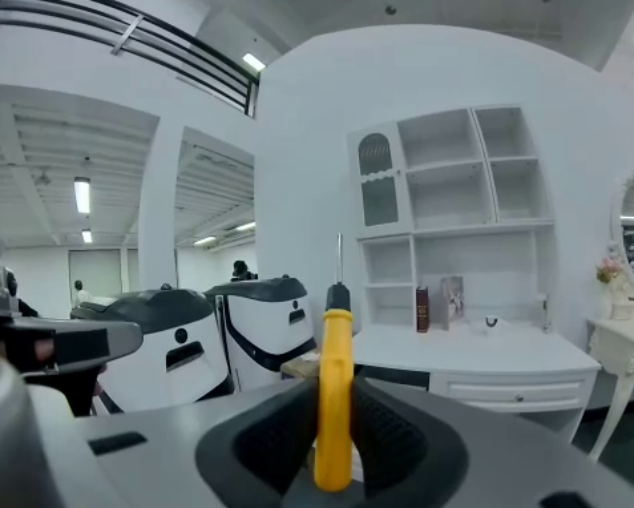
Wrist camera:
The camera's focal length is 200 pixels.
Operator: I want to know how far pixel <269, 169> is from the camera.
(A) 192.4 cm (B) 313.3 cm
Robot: A
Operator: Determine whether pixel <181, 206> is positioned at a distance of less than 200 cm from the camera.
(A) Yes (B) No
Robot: B
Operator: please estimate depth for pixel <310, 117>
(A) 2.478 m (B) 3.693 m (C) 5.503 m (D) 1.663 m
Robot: D
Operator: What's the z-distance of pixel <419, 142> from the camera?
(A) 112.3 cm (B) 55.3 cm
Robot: A
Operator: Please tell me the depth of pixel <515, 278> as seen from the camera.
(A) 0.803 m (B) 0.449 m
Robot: A
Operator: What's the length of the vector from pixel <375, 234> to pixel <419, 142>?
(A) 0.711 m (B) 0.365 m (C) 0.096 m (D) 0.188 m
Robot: A
